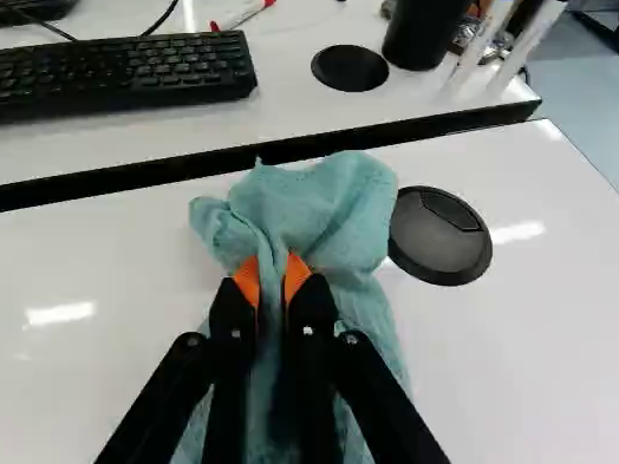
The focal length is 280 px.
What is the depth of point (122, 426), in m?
0.091
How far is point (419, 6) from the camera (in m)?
0.282
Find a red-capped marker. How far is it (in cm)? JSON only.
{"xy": [254, 5], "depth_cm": 38.7}
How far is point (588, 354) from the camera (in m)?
0.183
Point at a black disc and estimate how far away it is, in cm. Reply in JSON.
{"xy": [346, 67], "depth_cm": 32.8}
